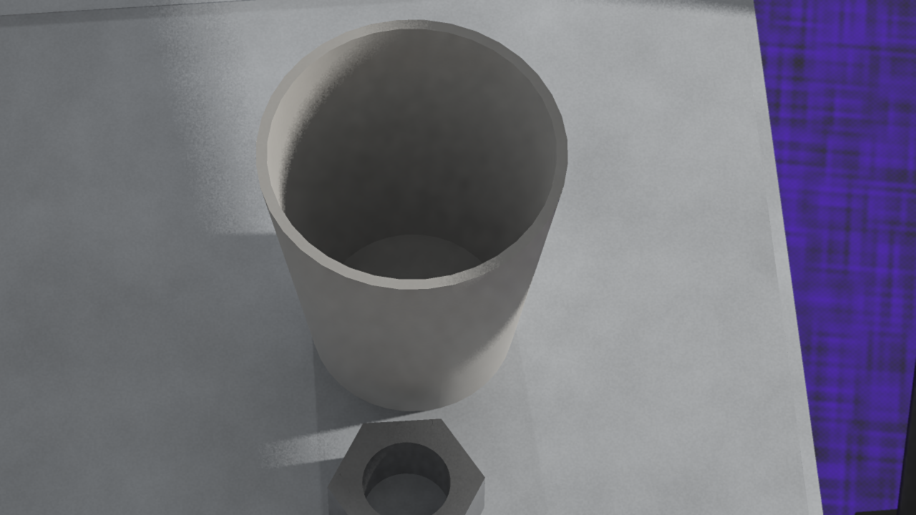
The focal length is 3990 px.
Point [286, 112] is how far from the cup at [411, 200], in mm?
79mm

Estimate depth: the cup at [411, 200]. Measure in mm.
1164mm

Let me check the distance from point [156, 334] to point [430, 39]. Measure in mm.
131mm

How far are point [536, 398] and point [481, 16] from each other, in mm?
131mm

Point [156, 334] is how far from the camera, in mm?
1166mm

